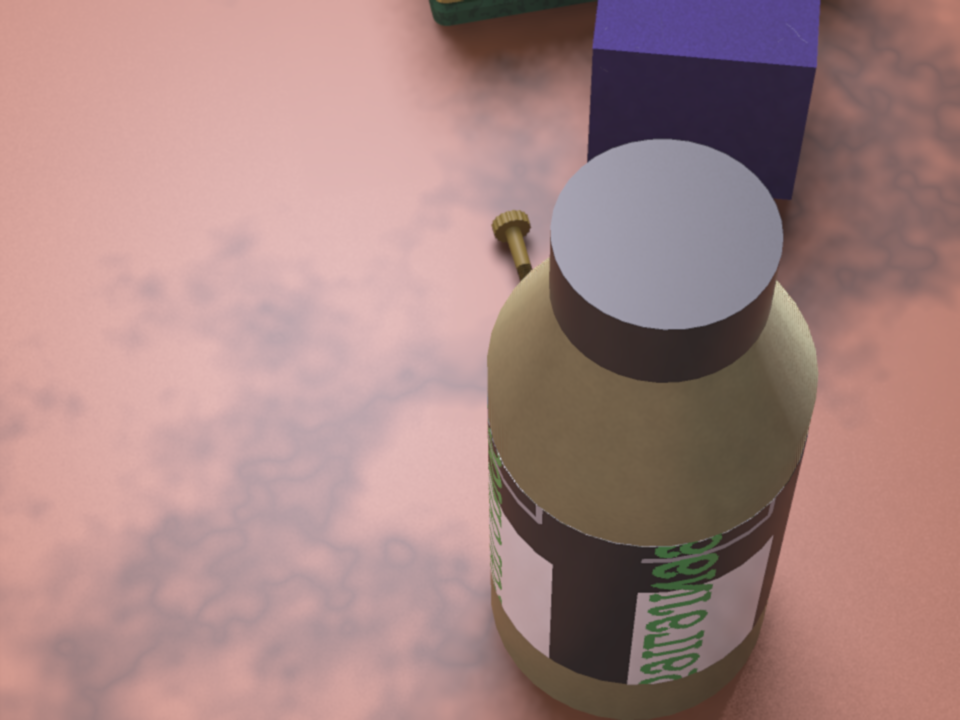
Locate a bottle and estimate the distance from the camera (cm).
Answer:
[645,433], 28.7 cm

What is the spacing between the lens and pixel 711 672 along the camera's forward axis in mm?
348

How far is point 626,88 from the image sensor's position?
0.389 metres

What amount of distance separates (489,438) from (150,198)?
0.125 m

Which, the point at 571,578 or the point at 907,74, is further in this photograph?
the point at 907,74

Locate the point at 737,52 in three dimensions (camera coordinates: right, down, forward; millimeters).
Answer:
(46, -54, 380)

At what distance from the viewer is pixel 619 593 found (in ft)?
1.036

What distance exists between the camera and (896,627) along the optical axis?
1.195 feet

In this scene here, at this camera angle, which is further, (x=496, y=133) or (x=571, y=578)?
(x=496, y=133)

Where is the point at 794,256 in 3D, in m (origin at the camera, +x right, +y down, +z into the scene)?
(0.059, -0.019, 0.405)

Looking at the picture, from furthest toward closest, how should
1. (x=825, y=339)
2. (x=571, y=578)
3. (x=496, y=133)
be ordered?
(x=496, y=133) > (x=825, y=339) > (x=571, y=578)

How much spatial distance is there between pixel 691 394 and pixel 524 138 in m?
0.146

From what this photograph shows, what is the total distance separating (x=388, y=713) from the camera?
0.357 meters

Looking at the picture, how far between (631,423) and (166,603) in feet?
0.379

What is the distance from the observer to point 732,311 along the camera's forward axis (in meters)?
0.271

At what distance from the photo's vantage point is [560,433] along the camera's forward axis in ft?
0.958

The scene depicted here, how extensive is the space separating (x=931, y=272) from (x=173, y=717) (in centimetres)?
16.2

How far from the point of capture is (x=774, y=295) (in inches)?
11.54
